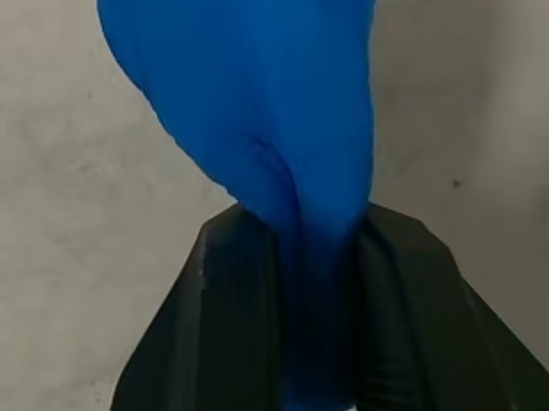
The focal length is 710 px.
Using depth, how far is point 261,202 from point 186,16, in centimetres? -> Approximately 2.6 cm.
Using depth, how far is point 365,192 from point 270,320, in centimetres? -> Approximately 2.3 cm.
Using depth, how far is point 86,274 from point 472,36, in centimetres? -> Approximately 8.4 cm.
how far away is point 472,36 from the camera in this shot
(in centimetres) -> Approximately 12.4 cm.
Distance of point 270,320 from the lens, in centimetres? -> Approximately 6.9 cm.
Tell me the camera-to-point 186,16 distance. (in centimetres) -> Approximately 8.8 cm.
